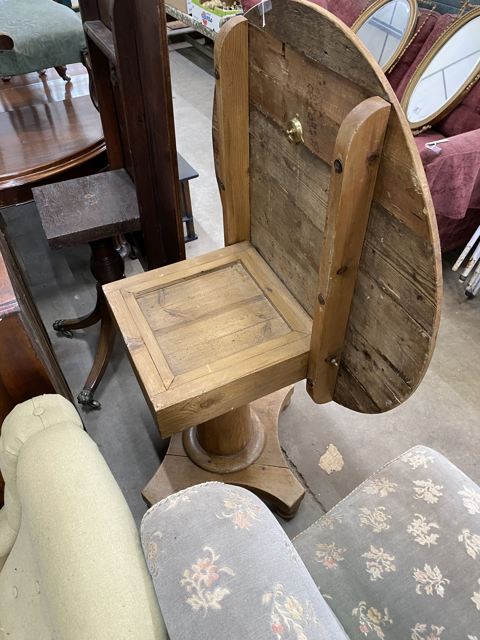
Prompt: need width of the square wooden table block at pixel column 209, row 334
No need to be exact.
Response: Side to side, the width of the square wooden table block at pixel column 209, row 334 is about 0.4 m.

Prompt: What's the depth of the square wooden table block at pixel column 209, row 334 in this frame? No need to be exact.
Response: The square wooden table block at pixel column 209, row 334 is at a depth of 1.4 m.

